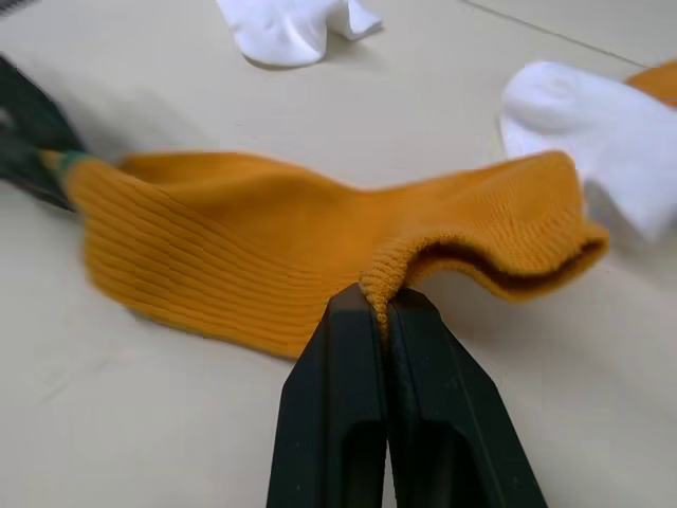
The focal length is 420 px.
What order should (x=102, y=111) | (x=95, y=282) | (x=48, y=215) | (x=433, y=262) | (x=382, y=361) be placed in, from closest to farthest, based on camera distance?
(x=382, y=361) → (x=433, y=262) → (x=95, y=282) → (x=48, y=215) → (x=102, y=111)

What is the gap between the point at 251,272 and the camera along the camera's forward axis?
0.447 feet

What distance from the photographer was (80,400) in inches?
4.85

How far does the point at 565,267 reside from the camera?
9.7 centimetres

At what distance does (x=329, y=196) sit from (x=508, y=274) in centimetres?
7.9

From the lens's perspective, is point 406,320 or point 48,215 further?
point 48,215

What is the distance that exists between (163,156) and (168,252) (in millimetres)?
56

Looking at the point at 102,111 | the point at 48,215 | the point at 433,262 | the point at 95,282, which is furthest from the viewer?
the point at 102,111

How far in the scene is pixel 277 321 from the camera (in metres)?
0.129

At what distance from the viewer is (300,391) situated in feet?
0.210

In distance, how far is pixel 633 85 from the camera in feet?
0.617

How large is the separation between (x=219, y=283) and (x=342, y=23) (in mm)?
177

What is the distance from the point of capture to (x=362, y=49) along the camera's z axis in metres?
0.240

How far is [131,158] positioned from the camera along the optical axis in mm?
165

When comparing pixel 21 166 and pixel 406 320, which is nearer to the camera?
pixel 406 320

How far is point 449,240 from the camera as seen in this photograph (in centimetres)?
9.0

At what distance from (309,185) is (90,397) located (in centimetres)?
9.8

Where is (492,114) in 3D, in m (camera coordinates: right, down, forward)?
(0.076, -0.068, 0.201)

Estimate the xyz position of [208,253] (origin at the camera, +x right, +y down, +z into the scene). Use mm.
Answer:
(-42, 0, 134)

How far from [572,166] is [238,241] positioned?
0.104 meters

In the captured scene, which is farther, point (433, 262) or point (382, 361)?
point (433, 262)

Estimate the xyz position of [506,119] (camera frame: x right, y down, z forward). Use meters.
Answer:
(0.080, -0.064, 0.194)

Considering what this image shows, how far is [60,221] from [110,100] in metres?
0.087
